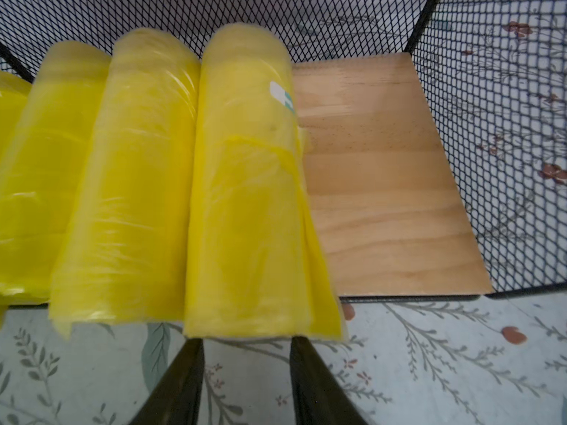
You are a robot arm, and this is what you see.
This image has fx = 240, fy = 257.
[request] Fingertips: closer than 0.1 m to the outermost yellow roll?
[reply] yep
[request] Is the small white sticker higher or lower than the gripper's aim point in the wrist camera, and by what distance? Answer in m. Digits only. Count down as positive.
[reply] -0.082
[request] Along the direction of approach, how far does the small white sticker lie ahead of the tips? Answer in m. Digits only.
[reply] 0.053
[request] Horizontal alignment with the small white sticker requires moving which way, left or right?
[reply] right
